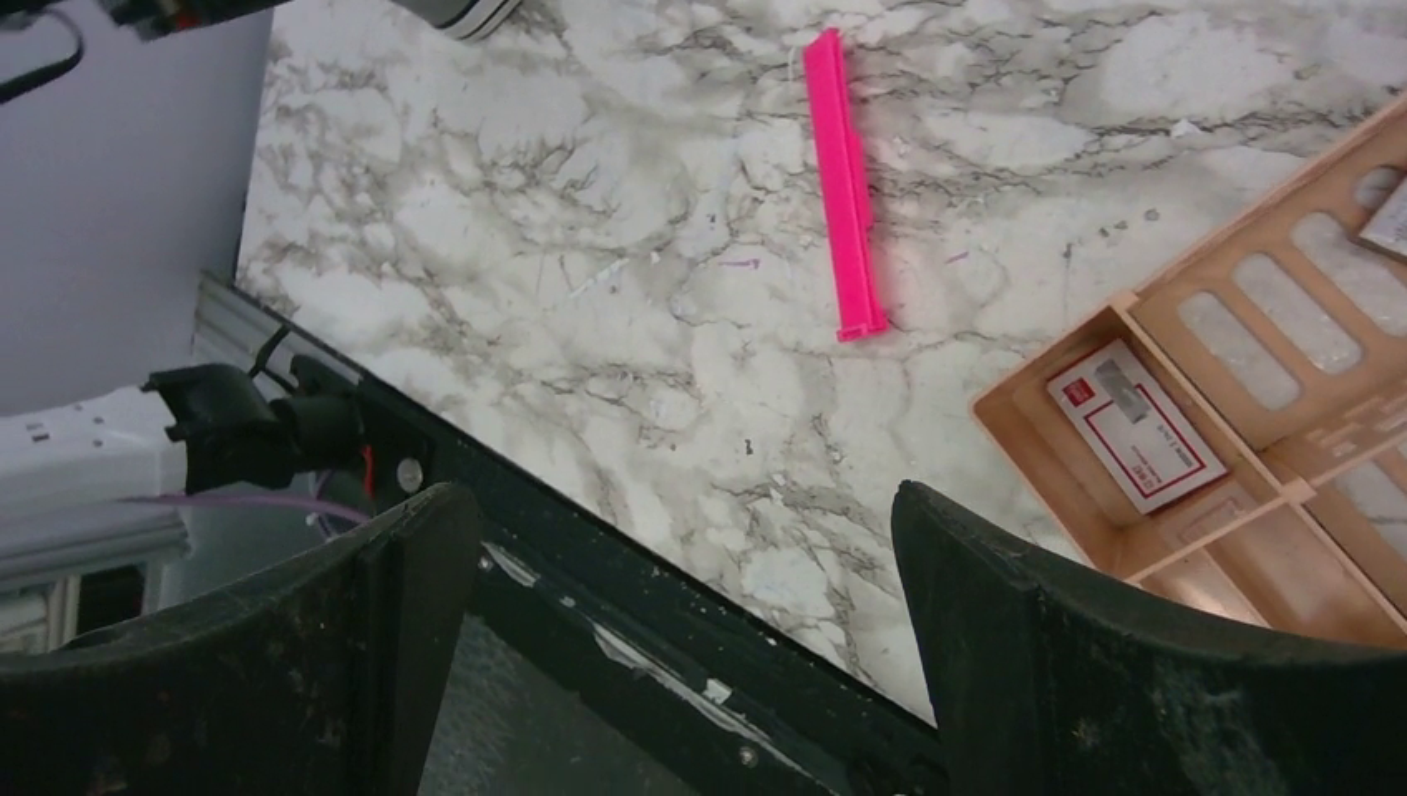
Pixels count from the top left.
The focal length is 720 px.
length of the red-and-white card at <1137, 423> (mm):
70
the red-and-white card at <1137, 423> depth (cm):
31
